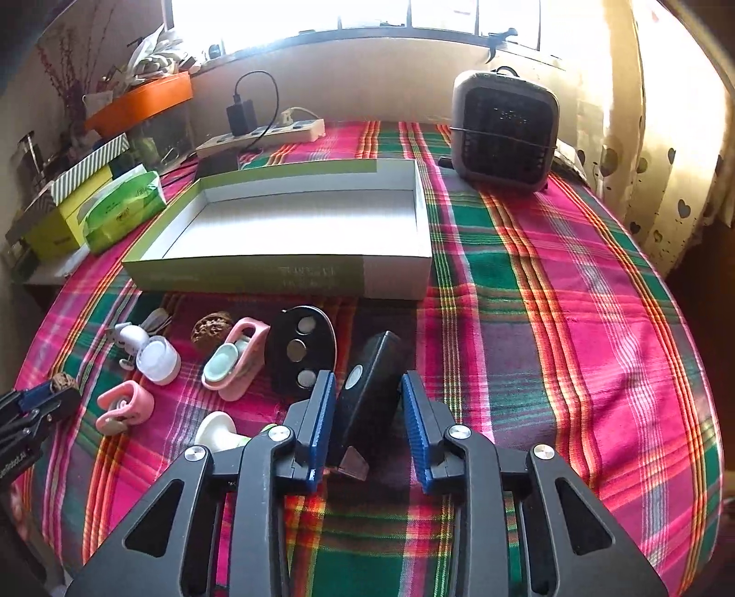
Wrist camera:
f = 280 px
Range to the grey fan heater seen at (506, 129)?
220mm

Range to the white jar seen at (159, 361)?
132mm

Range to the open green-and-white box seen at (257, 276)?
167mm

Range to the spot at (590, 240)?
219mm

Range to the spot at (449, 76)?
410mm

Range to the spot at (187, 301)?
184mm

